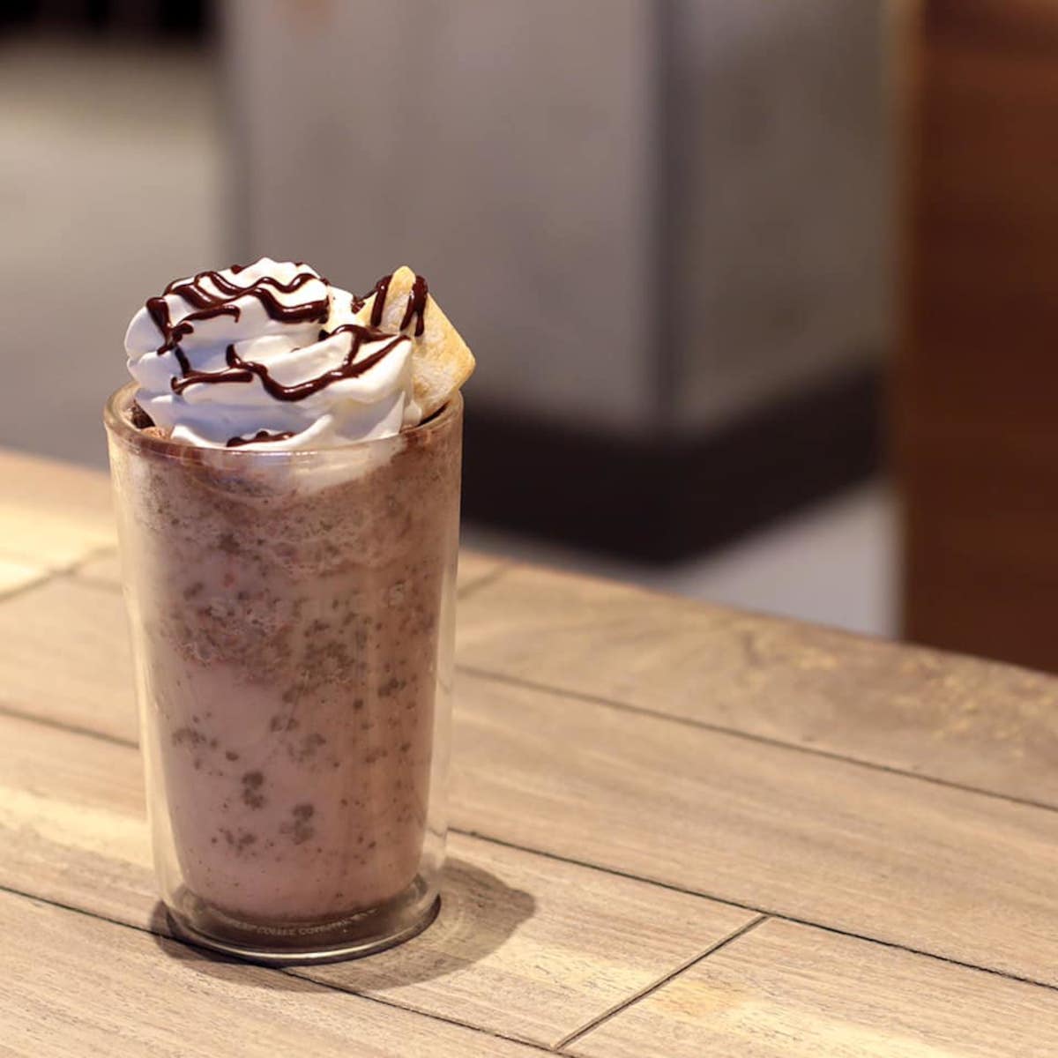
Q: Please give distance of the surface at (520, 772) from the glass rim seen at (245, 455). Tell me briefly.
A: Best guess: 18.7 cm.
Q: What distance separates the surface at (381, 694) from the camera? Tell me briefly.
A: Approximately 80.0 cm.
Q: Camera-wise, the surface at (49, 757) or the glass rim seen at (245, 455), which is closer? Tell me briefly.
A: the glass rim seen at (245, 455)
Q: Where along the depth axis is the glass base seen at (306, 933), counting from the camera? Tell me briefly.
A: Approximately 81.0 cm.
